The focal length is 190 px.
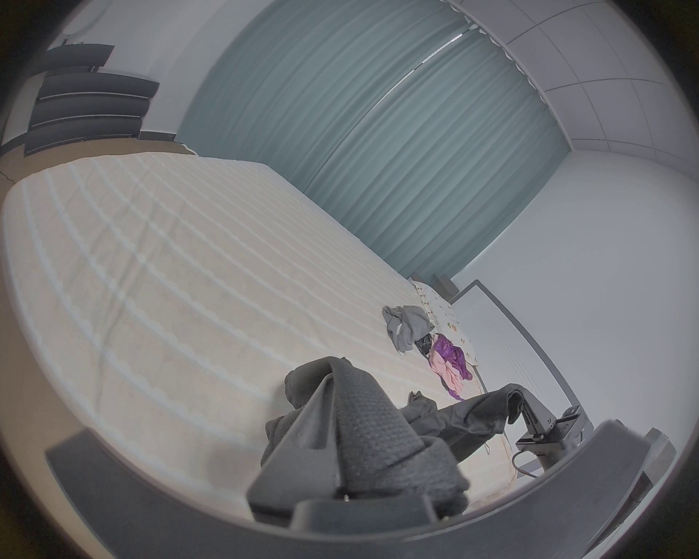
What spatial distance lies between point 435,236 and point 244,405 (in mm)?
1867

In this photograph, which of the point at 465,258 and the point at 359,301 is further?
the point at 465,258

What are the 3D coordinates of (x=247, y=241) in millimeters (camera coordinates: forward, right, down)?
(471, -276, -103)

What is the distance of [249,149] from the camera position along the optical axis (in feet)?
4.477

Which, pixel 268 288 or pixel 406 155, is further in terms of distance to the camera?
pixel 406 155

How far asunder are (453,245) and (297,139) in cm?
174.2

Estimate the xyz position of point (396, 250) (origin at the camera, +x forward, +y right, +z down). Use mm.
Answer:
(1781, 460, -279)

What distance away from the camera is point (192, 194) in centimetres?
42.2

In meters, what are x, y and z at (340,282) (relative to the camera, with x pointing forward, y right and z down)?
(0.682, -0.030, 0.013)

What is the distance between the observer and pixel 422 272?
6.158 feet

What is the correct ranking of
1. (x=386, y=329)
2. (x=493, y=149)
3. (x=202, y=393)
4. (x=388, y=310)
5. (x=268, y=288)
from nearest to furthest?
(x=202, y=393), (x=268, y=288), (x=386, y=329), (x=388, y=310), (x=493, y=149)

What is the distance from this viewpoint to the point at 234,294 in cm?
33.6

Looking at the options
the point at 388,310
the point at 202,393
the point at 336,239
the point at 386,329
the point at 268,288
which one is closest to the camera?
the point at 202,393

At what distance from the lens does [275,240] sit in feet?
1.884

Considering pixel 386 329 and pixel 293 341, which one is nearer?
pixel 293 341

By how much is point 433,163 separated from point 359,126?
69.6cm

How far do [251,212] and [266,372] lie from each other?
0.533 metres

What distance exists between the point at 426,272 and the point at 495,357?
1070 millimetres

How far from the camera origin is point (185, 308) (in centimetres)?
24.5

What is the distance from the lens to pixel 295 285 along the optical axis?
1.604 feet

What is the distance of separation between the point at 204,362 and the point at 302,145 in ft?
5.577

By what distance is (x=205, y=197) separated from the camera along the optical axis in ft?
1.515

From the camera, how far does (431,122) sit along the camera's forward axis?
1206mm
